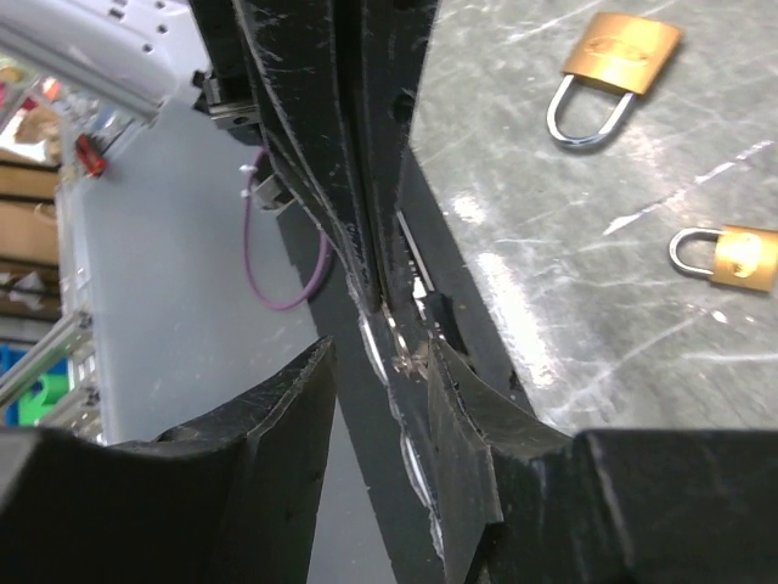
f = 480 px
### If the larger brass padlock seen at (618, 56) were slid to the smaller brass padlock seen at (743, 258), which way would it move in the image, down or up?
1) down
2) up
1

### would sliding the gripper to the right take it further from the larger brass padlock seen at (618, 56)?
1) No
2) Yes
1

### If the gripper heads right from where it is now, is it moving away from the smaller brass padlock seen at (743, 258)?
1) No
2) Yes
1

